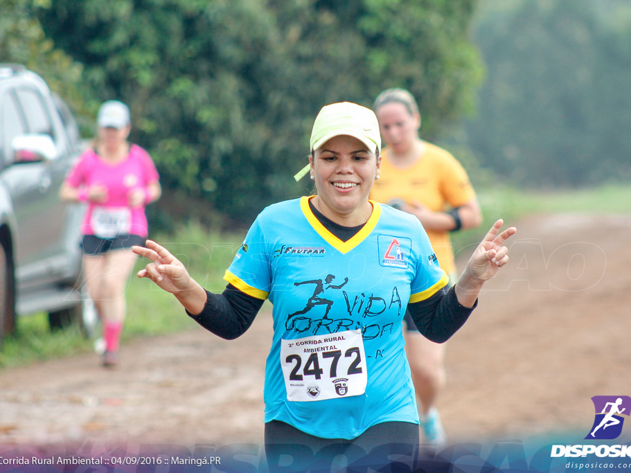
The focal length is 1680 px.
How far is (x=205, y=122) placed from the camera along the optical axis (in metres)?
27.0

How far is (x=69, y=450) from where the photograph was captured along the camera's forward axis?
909cm

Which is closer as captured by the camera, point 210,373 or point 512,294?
point 210,373

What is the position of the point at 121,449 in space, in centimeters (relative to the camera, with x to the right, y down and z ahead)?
(-91, 100, 787)

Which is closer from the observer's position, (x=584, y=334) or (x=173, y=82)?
(x=584, y=334)

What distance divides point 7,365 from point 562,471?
909 cm

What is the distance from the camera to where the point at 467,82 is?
32320 mm

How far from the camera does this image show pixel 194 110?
27.0 metres

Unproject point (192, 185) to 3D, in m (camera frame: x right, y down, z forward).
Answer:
(-2.04, -0.84, 27.83)

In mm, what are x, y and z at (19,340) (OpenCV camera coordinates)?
(-2819, 988, 16024)

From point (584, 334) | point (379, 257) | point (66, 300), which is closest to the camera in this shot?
point (379, 257)

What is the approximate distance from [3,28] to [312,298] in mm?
14143

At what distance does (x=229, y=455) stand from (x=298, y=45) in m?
22.7

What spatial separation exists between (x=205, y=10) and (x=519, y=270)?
7024mm

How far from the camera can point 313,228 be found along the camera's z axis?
5828 millimetres

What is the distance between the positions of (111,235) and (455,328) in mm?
8683

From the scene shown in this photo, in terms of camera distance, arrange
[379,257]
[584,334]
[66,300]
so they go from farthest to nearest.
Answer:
[584,334] → [66,300] → [379,257]

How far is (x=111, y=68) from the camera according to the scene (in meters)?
25.9

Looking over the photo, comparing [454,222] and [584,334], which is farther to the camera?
[584,334]

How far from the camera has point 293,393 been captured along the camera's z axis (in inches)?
230

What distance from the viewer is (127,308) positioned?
67.8 ft

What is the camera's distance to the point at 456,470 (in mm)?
5418

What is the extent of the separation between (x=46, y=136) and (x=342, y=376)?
8547 mm
